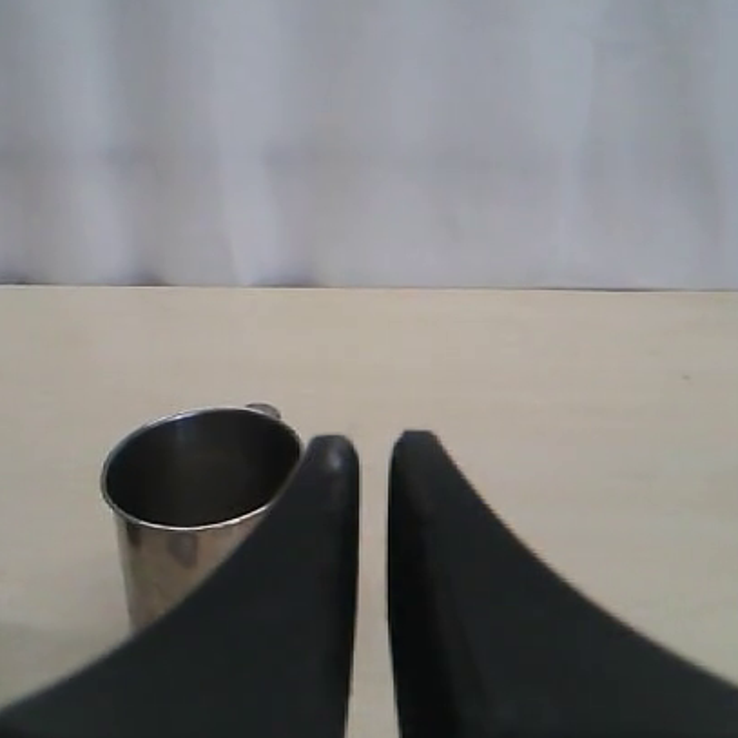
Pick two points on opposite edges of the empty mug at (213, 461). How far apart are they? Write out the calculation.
True span ≈ 8.6 cm
Opposite edges: (120, 550), (269, 409)
Span in the image = √((269 − 120)² + (550 − 409)²) = 205 px
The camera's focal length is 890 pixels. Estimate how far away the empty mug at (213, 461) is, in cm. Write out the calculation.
Depth = focal length × true span / span in the image = 890 × 8.6 / 205 = 37.3 cm
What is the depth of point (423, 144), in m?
0.710
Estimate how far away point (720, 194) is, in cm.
72.2
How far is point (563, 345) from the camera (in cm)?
66.9
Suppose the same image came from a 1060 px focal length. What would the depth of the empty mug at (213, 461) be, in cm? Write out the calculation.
Depth = focal length × true span / span in the image = 1060 × 8.6 / 205 = 44.5 cm
